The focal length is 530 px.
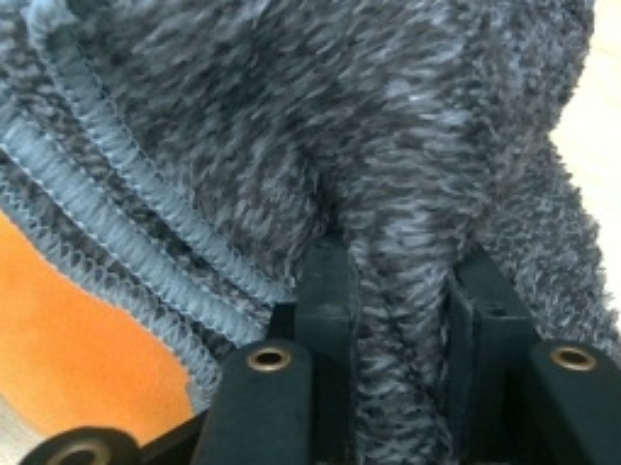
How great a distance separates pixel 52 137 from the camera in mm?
77

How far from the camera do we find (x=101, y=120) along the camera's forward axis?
79 mm

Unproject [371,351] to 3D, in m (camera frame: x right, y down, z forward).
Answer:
(0.010, 0.019, 0.082)

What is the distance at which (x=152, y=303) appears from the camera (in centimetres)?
8.7

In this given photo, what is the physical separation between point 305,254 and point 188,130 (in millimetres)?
28

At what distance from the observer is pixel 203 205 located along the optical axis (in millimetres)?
86

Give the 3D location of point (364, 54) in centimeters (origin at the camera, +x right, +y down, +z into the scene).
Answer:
(0.9, -2.8, 8.3)

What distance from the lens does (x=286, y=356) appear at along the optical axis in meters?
0.070

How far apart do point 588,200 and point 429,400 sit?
0.531 ft

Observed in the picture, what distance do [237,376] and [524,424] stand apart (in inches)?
1.54

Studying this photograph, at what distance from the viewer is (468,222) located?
3.44 inches

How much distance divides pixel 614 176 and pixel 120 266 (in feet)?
0.672

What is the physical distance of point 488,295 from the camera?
0.078 meters

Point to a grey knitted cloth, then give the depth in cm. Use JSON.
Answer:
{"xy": [317, 105], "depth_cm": 8.6}

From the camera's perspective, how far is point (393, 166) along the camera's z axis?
86 mm
